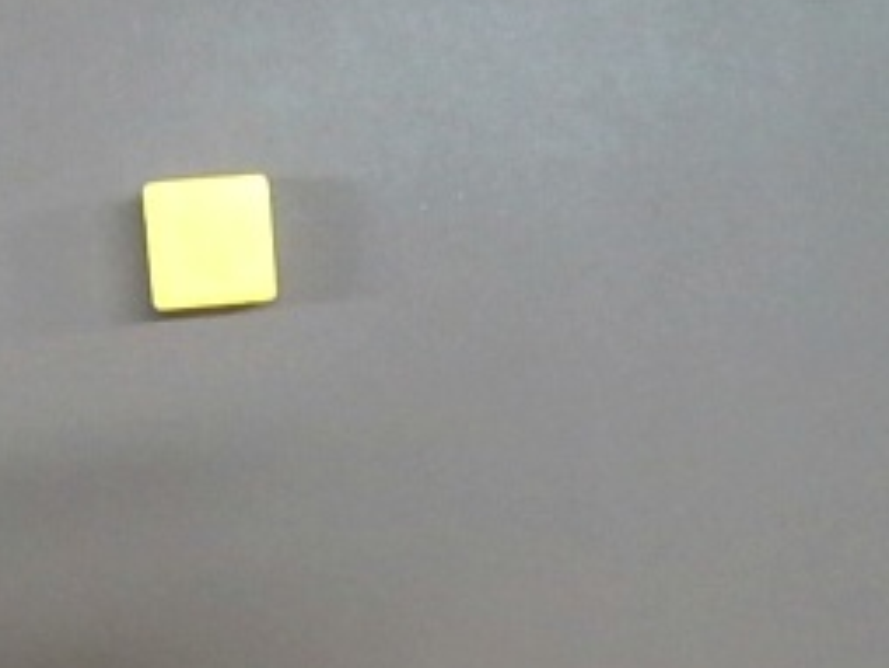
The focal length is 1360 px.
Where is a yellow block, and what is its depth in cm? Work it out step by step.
Location: (211, 229)
Endpoints: (205, 180), (216, 306)
Size in the image = √((216 - 205)² + (306 - 180)²) = 126 px
Actual size ≈ 5.0 cm
Depth = focal length · actual size / size in the image = 1360 · 5.0 / 126 = 54.0 cm
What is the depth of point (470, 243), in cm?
58.1
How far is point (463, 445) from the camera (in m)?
0.600
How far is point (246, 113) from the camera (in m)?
0.570
